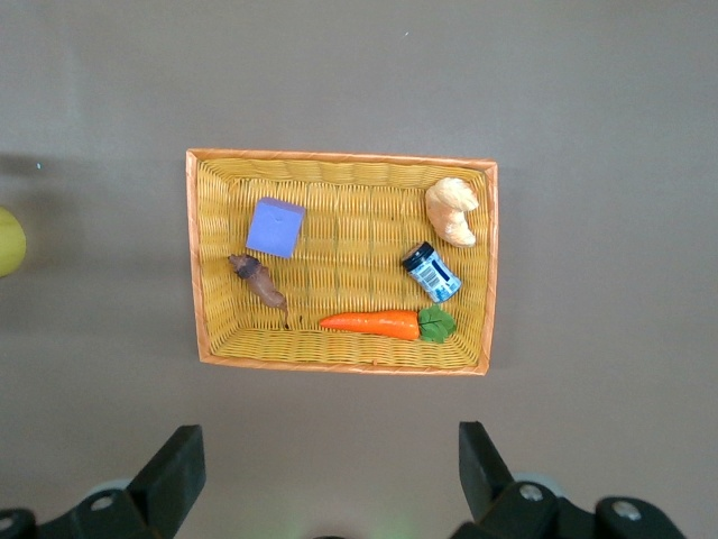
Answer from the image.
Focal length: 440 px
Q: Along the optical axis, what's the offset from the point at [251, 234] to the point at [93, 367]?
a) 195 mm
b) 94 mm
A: b
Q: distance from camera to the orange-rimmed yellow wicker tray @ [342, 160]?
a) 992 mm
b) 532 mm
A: b
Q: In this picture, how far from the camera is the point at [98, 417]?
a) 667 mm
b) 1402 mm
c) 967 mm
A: a
